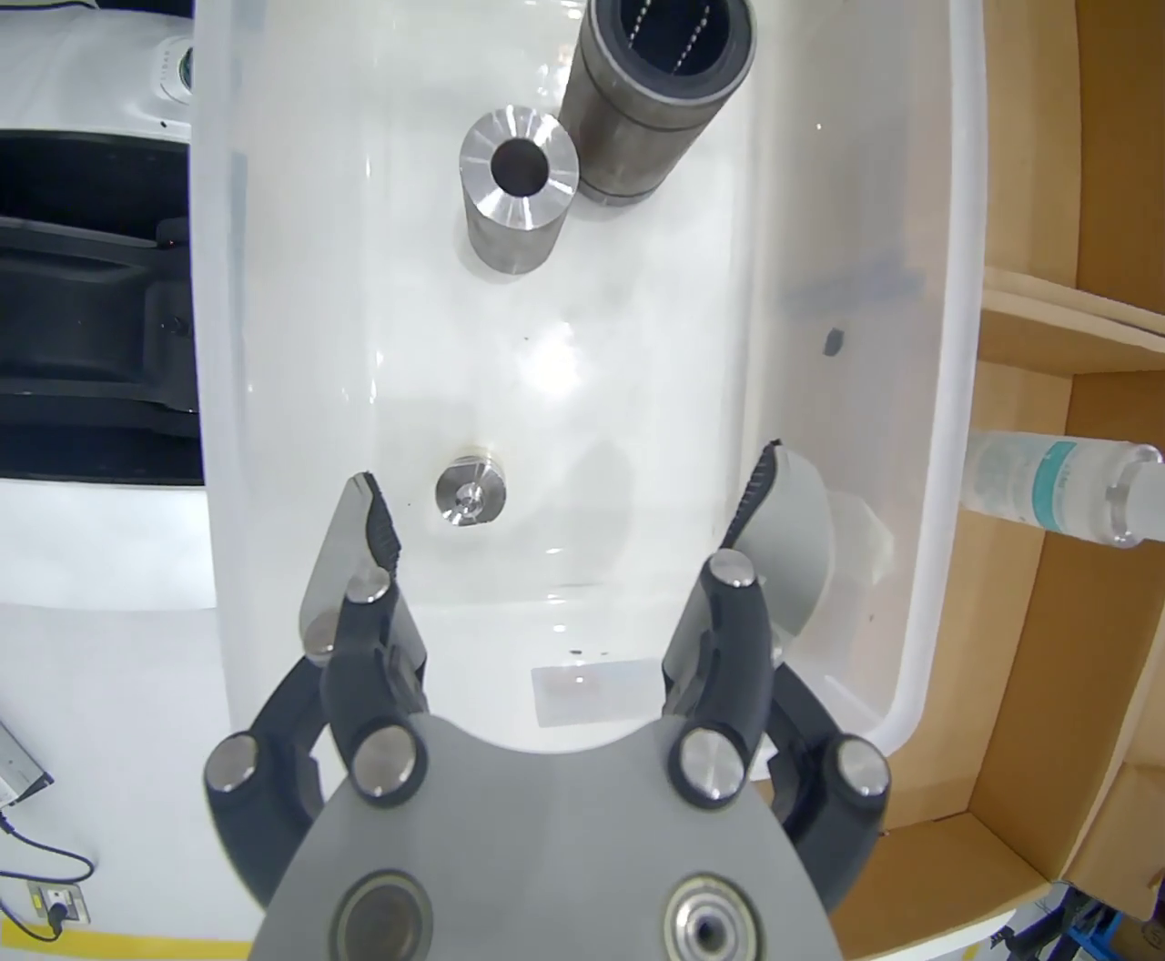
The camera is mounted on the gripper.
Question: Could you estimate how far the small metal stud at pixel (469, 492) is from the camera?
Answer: Roughly 15.8 centimetres

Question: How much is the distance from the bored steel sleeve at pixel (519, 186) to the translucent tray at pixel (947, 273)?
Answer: Roughly 13.0 centimetres

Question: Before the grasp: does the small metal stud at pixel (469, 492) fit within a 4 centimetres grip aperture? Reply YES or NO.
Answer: YES

